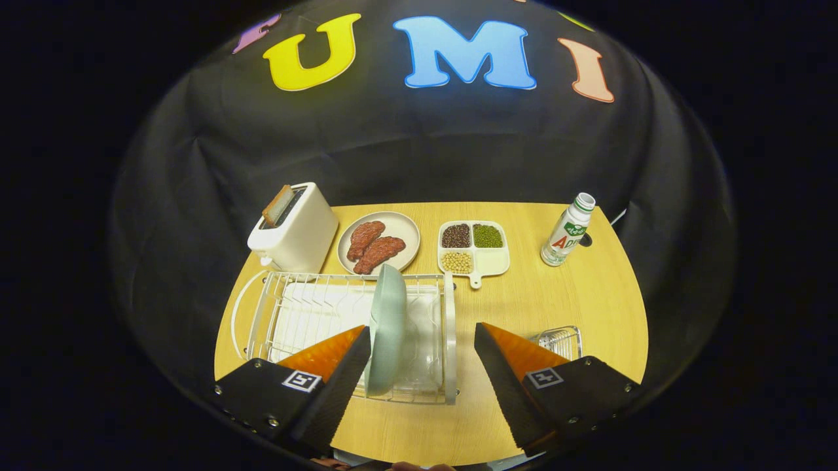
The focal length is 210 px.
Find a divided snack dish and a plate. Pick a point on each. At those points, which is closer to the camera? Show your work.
Divided snack dish: pixel (490, 259), depth: about 43.9 cm
Plate: pixel (400, 226), depth: about 53.1 cm
Compare the depths: 43.9 < 53.1
Closer to the camera: divided snack dish
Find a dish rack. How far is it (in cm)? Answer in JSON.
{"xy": [312, 306], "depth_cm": 39.2}
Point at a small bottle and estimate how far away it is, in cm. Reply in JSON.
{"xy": [571, 226], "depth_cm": 32.2}
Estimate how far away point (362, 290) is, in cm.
40.8
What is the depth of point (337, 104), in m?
0.41
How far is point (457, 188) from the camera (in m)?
0.65
